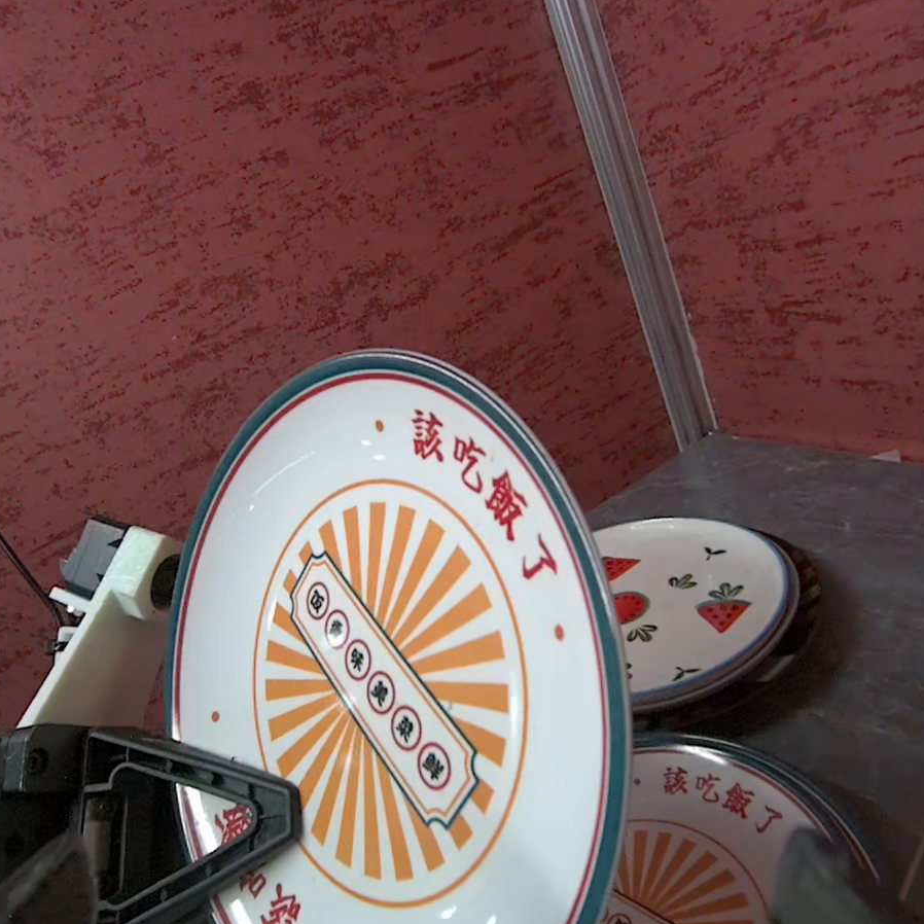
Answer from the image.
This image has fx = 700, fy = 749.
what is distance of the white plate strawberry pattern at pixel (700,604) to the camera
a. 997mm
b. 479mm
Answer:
b
